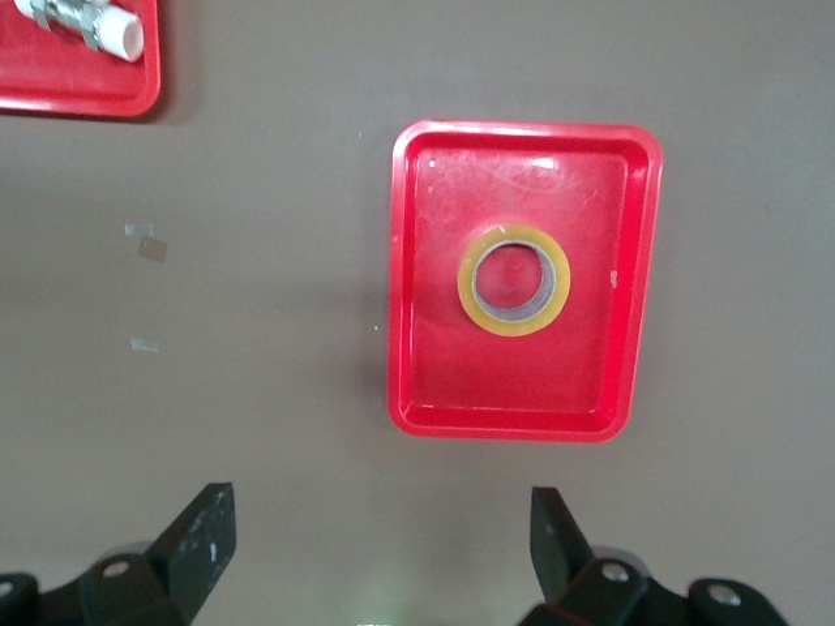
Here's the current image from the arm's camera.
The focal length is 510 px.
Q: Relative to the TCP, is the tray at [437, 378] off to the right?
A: Yes
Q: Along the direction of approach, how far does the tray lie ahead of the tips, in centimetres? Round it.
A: I'd say 41 cm.
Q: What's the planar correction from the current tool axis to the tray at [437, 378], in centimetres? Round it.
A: You'd move 3 cm right and 6 cm down.
